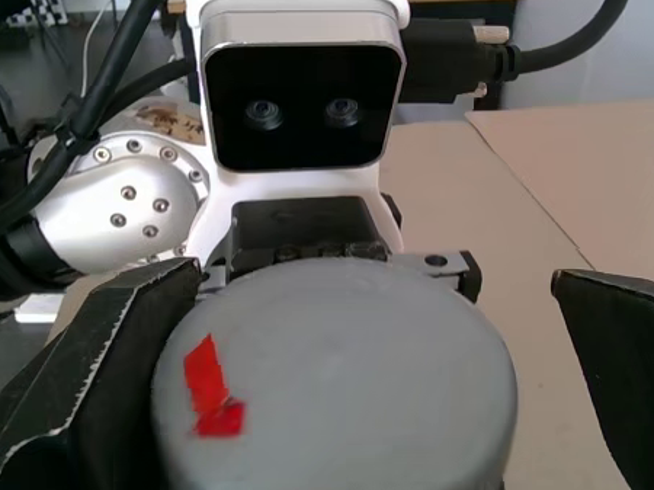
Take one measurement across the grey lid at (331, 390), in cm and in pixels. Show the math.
Actual size ≈ 4.6 cm
Opposite edges: (155, 378), (516, 404)
Size in the image = √((516 − 155)² + (404 − 378)²) = 362 px
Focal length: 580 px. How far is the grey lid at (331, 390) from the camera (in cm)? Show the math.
Depth = focal length × actual size / size in the image = 580 × 4.6 / 362 = 7.4 cm
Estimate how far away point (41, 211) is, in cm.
20.9
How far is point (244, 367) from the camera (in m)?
0.074
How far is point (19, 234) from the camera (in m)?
0.215
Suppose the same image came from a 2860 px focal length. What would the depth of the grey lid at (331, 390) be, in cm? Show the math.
Depth = focal length × actual size / size in the image = 2860 × 4.6 / 362 = 36.3 cm
